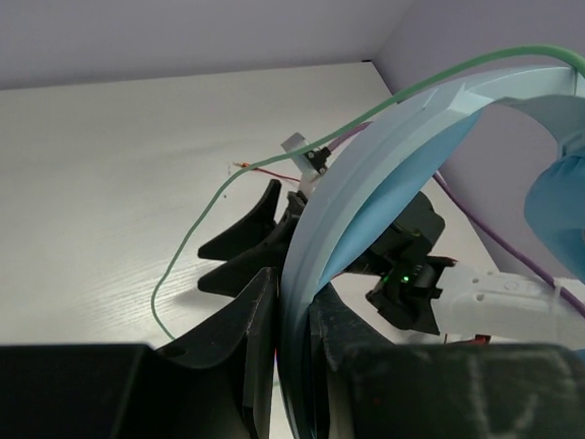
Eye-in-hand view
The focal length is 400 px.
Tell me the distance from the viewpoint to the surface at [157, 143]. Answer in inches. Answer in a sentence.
The depth is 23.8 in.

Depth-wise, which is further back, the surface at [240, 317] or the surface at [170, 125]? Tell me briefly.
Farther: the surface at [170, 125]

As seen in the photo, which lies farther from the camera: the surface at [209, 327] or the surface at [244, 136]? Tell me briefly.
The surface at [244, 136], by depth.

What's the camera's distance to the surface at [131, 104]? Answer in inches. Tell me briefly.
24.2 in.

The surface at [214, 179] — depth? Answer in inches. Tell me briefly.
24.2 in from the camera.

